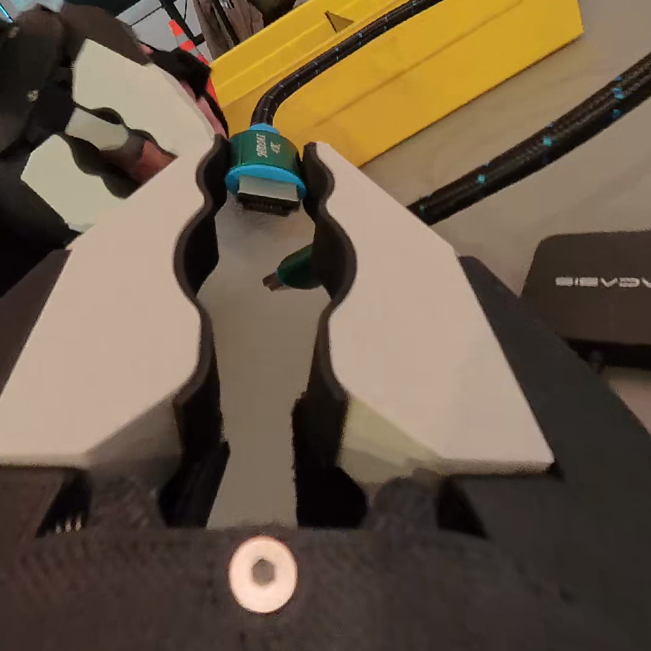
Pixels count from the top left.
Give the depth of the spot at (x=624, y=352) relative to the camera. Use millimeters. Its depth is about 212 mm.
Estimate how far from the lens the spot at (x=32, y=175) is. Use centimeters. It's about 22 cm away.
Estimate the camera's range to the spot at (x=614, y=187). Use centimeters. The depth is 28 cm.
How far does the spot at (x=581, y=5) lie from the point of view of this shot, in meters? The depth is 0.44 m.
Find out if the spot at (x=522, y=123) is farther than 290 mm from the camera yes
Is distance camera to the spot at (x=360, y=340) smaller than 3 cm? no
